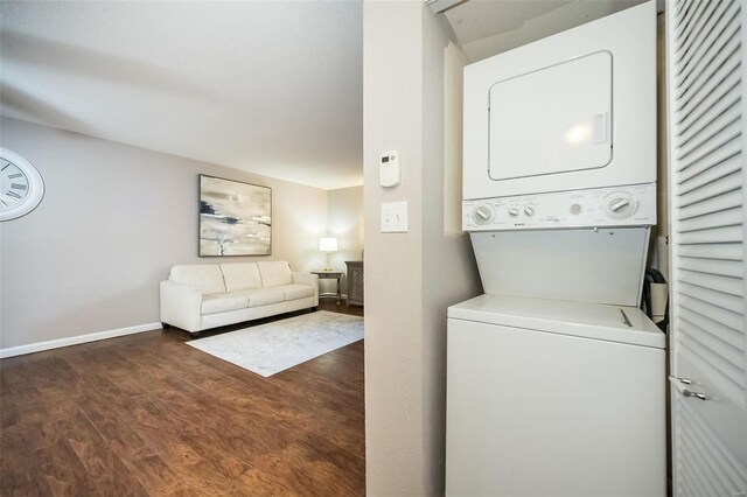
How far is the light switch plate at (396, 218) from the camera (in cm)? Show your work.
Endpoints: (394, 201), (394, 232)
Physical span ≈ 11.8 cm
Span in pixels = 232 - 201 = 31 px
Focal length ≈ 290 px
Depth = focal length * physical span / span in pixels = 290 * 11.8 / 31 = 110.4 cm
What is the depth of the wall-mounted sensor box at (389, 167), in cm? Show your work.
Endpoints: (389, 151), (389, 188)
Physical span ≈ 14.0 cm
Span in pixels = 188 - 151 = 37 px
Depth = focal length * physical span / span in pixels = 290 * 14.0 / 37 = 109.7 cm
